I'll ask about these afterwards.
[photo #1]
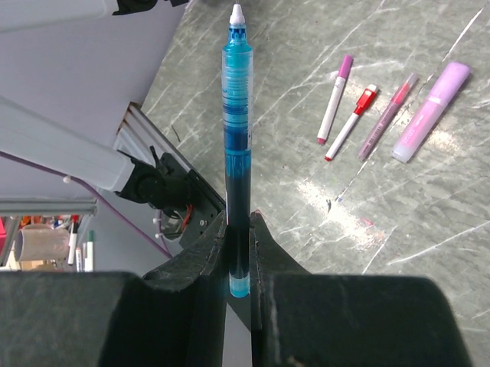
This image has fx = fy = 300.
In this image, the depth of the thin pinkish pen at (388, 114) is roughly 14 inches.
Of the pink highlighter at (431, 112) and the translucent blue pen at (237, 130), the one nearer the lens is the translucent blue pen.
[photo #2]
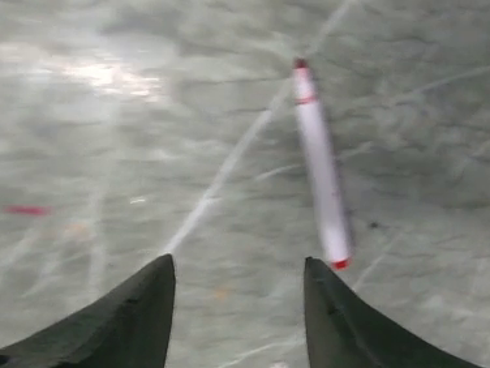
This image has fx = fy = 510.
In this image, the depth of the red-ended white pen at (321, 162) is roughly 8 inches.
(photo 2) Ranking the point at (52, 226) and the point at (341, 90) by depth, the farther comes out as the point at (52, 226).
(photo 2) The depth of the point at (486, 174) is 8 inches.
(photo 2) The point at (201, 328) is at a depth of 9 inches.
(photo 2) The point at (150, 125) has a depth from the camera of 8 inches.
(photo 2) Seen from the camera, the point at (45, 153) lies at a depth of 8 inches.
